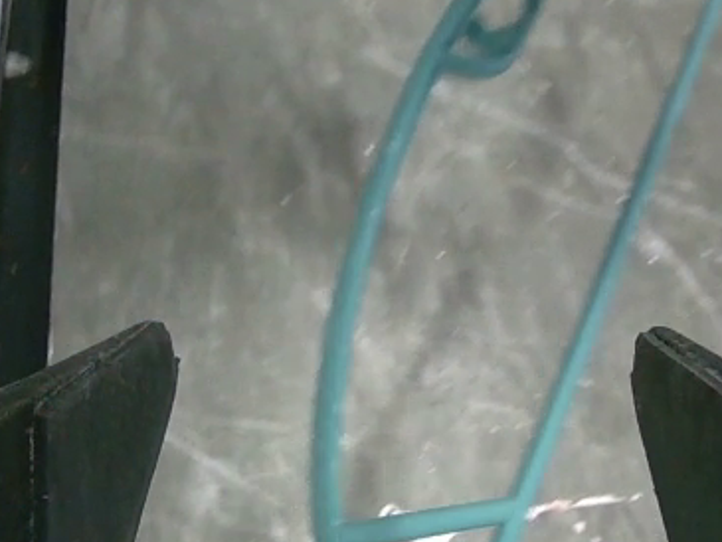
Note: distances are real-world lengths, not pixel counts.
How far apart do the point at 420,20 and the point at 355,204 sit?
10.2 cm

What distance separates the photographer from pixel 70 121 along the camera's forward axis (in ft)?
0.946

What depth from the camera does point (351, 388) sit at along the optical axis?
29.3 centimetres

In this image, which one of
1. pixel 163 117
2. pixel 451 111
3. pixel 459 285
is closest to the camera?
pixel 163 117

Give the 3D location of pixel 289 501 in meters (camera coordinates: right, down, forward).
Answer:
(-0.024, 0.079, 0.274)

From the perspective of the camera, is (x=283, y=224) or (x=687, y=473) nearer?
(x=687, y=473)

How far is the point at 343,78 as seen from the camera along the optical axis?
333 millimetres

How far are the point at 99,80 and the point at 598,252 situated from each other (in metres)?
0.223

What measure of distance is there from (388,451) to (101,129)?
15.8 cm

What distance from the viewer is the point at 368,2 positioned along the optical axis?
349 millimetres

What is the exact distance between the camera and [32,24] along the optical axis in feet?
0.978

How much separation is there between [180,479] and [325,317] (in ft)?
0.251

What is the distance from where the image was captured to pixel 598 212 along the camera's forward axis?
0.359 meters

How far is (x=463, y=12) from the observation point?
0.229 metres

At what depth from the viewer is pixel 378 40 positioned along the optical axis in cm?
34.5

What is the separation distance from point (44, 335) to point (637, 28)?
0.329m

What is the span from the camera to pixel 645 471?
0.325 meters

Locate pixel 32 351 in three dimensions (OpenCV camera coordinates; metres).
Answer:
(-0.106, 0.026, 0.262)

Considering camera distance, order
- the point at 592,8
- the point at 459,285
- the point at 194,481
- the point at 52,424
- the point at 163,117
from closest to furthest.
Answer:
the point at 52,424 < the point at 194,481 < the point at 163,117 < the point at 459,285 < the point at 592,8

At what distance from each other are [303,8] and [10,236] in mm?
152

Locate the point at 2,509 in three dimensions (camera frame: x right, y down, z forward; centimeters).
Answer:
(-4.2, 2.8, 9.6)

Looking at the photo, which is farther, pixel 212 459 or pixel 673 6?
pixel 673 6
